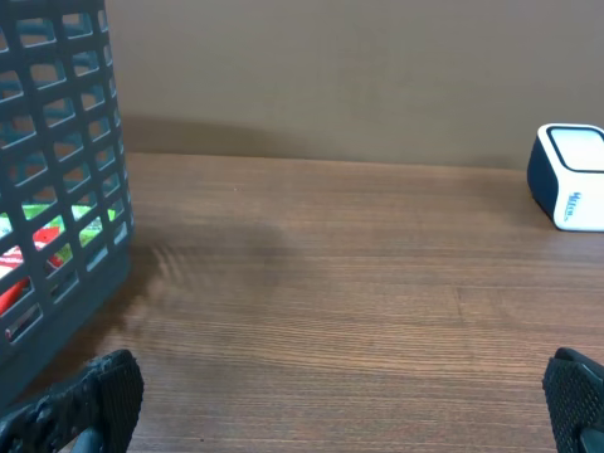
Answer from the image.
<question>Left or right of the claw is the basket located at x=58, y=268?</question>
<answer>left</answer>
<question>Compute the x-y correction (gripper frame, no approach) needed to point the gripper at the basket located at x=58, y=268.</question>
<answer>Left: 7.7in and down: 2.9in</answer>
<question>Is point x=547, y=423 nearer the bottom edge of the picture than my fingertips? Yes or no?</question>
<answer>Yes</answer>
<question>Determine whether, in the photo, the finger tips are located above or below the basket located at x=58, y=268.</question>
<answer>Below</answer>
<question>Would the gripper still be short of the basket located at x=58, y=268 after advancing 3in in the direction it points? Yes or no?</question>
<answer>Yes</answer>
